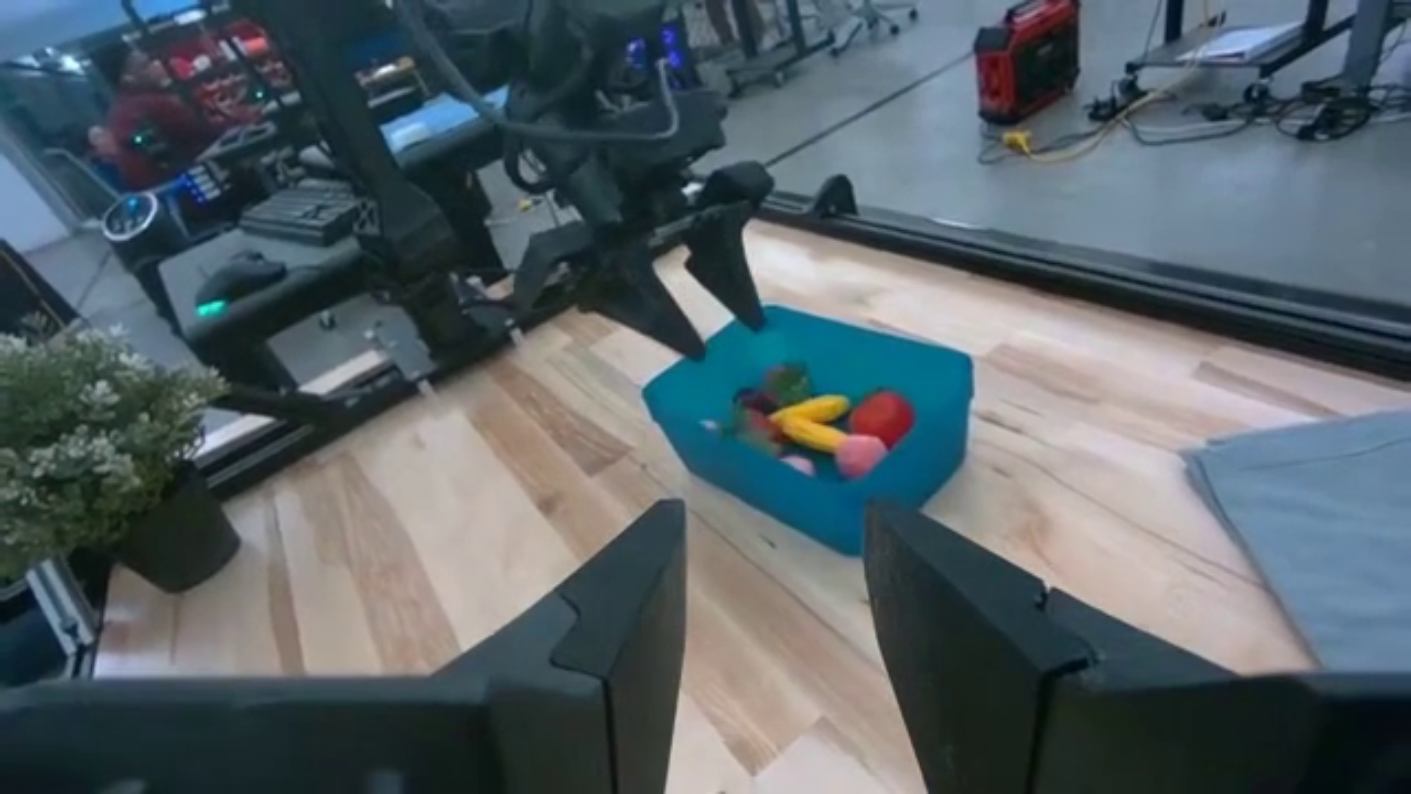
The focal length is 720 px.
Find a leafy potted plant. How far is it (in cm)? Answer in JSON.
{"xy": [100, 411], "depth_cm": 47.8}
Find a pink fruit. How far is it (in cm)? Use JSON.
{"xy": [849, 455], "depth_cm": 43.0}
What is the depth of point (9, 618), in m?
0.602
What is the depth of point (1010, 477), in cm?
41.8
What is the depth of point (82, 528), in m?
0.468
